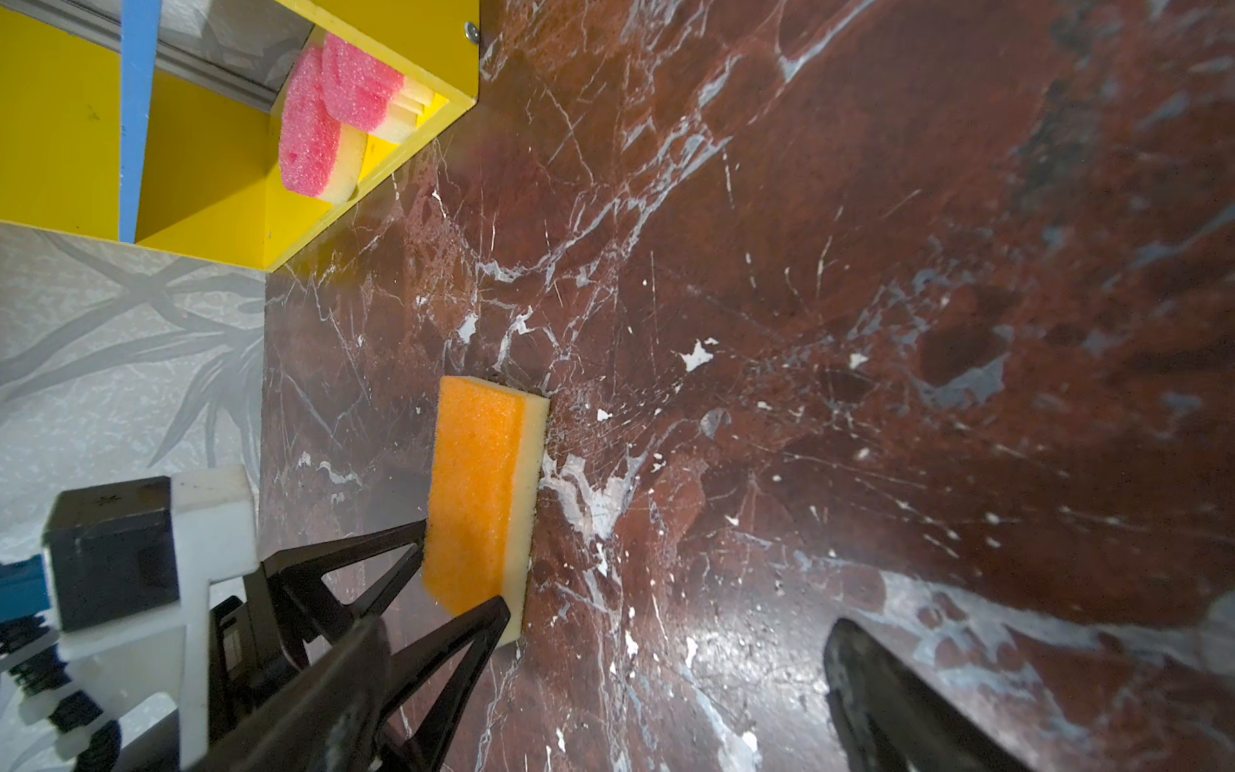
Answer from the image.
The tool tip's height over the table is 0.071 m.
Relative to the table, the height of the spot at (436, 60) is 0.027 m.
